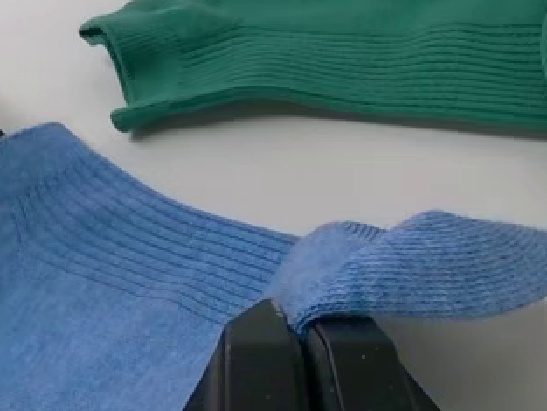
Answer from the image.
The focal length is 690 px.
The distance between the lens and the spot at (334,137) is 8.2 in.
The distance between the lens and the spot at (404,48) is 8.4 in.
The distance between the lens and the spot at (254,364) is 2.8 in.
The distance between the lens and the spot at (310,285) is 3.6 in.
